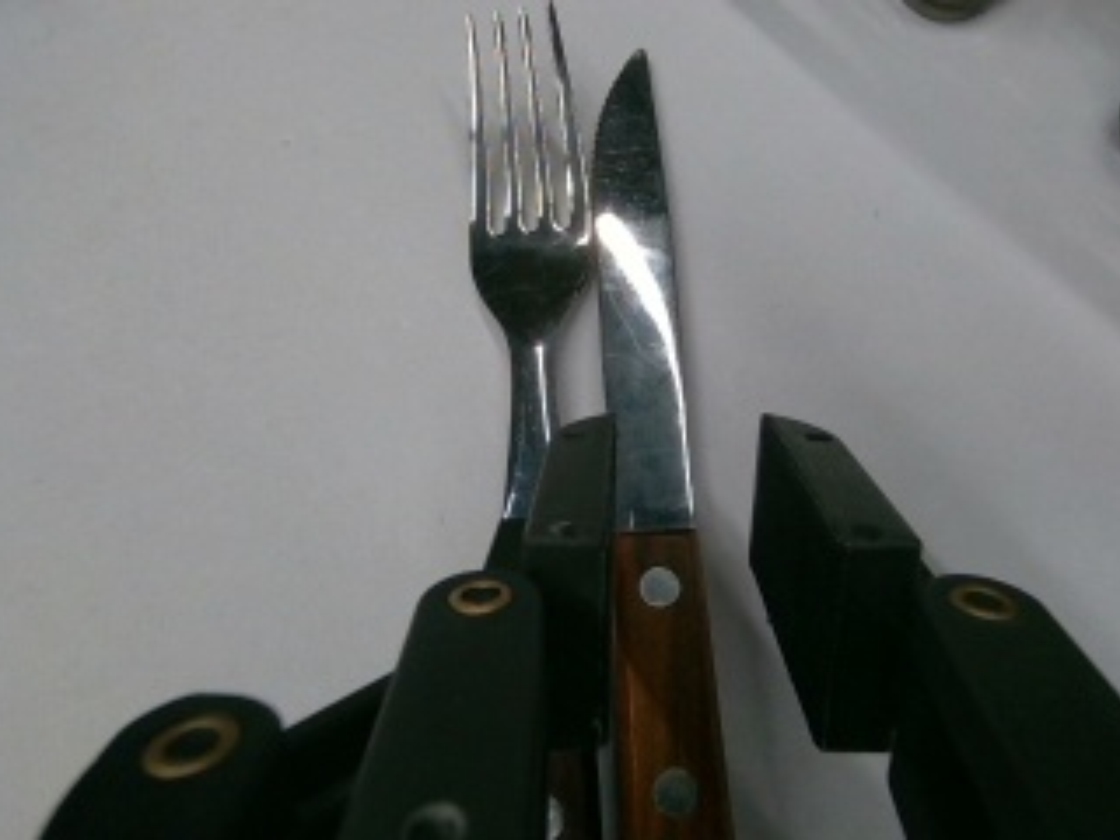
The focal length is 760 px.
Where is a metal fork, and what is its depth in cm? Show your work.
Pixel: (526, 218)
Endpoints: (474, 263), (589, 261)
Size in pixels = sqrt((589 - 474)^2 + (263 - 261)^2) = 115 px
Real size ≈ 2.2 cm
Distance from the camera = focal length * real size / size in pixels = 760 * 2.2 / 115 = 14.5 cm
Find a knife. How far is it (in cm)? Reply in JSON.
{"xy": [666, 719], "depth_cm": 8.7}
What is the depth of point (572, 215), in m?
0.148
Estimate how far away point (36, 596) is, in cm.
12.6
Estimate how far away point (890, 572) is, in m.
0.069
